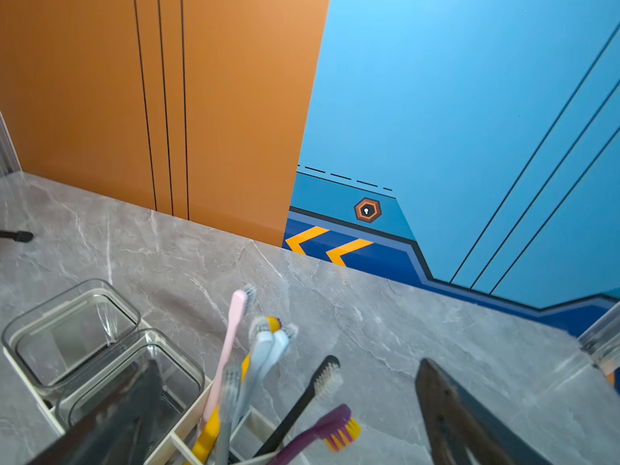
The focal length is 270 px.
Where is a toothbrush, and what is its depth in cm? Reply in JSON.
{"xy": [242, 300], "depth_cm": 17.0}
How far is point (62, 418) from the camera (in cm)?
17.8
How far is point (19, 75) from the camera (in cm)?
47.7
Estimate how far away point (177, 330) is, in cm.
35.0
